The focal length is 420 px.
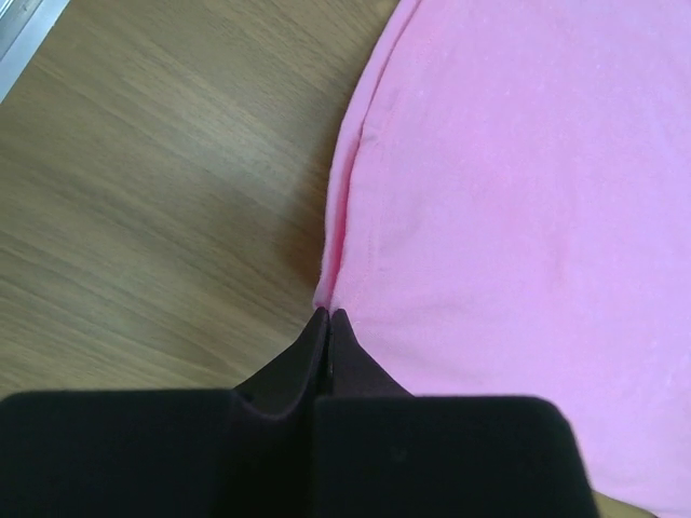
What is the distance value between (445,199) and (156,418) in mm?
233

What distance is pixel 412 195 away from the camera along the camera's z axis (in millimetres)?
242

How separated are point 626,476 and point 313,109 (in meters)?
0.354

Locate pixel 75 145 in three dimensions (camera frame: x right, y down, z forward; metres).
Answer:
(-0.128, -0.056, 0.196)

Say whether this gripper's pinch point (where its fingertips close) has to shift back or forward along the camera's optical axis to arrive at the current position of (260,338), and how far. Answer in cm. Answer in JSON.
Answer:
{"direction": "forward", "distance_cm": 8.6}

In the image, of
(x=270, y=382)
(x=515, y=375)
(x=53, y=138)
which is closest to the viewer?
(x=270, y=382)

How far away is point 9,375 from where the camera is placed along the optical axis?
0.204m

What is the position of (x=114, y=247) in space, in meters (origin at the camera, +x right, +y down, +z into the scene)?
(-0.115, -0.008, 0.208)

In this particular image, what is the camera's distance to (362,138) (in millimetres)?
228

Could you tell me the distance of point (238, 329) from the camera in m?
0.231

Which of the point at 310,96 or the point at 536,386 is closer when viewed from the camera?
the point at 310,96

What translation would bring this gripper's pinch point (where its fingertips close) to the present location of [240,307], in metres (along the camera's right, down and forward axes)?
(-0.052, 0.004, 0.080)

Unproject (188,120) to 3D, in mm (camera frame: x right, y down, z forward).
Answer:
(-79, -71, 208)

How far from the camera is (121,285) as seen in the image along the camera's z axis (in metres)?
0.211

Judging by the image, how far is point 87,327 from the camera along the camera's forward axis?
0.210 metres

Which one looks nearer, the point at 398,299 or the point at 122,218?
the point at 122,218

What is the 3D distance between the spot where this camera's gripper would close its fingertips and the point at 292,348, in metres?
0.045

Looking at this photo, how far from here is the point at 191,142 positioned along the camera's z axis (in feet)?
0.688

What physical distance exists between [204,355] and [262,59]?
0.157 meters

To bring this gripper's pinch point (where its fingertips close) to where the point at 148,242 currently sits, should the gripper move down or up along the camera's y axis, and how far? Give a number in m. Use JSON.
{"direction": "up", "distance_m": 0.030}

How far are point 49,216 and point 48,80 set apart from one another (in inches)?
2.42

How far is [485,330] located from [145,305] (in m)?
0.200

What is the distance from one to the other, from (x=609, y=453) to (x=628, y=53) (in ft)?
0.930

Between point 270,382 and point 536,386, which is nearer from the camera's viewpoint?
point 270,382

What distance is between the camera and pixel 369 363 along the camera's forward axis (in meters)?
0.094

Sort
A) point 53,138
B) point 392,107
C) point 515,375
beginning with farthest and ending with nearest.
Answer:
point 515,375
point 392,107
point 53,138

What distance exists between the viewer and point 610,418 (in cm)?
31.2
